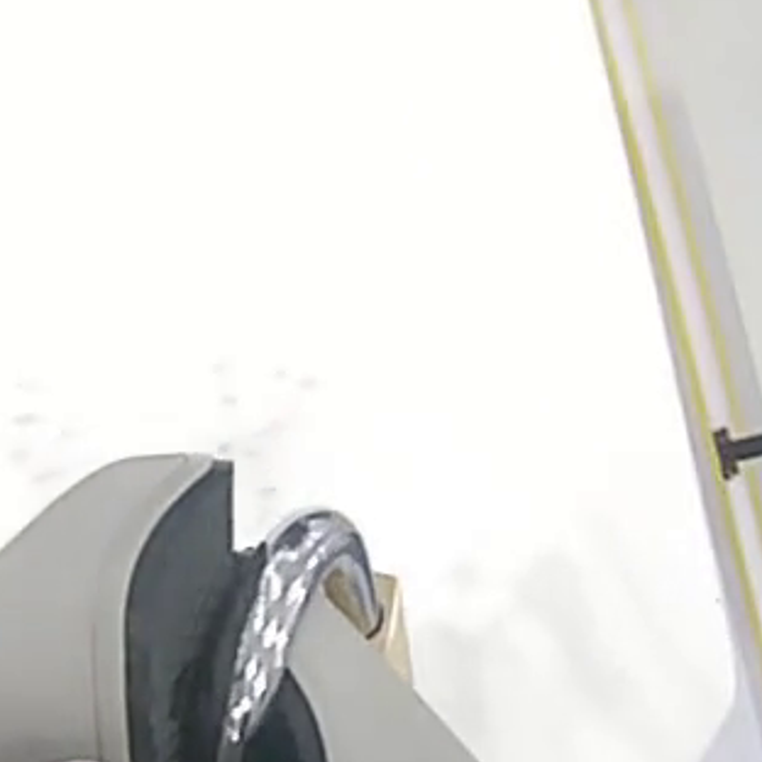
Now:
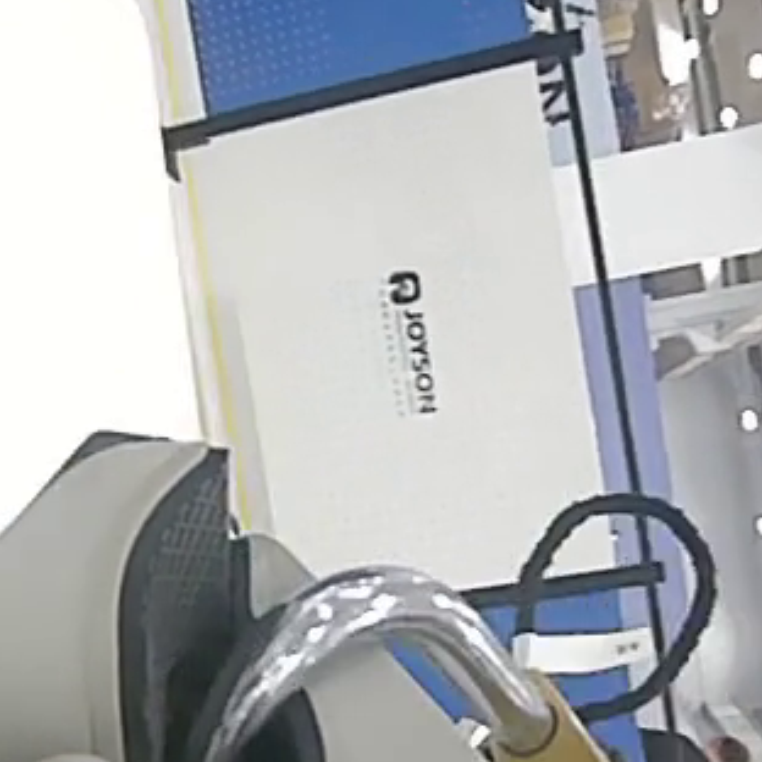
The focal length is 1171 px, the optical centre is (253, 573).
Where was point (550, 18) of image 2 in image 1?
out of view
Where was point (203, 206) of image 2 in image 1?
out of view
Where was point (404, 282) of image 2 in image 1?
out of view
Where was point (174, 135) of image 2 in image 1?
out of view
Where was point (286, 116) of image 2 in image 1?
out of view
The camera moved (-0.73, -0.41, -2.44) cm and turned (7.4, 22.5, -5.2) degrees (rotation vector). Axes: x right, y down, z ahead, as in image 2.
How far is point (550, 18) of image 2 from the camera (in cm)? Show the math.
Same point in image 1: out of view, so can't triangulate
Depth by eye ~ 339.0 cm
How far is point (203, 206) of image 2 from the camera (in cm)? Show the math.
Same point in image 1: out of view, so can't triangulate
Depth by eye ~ 367.9 cm
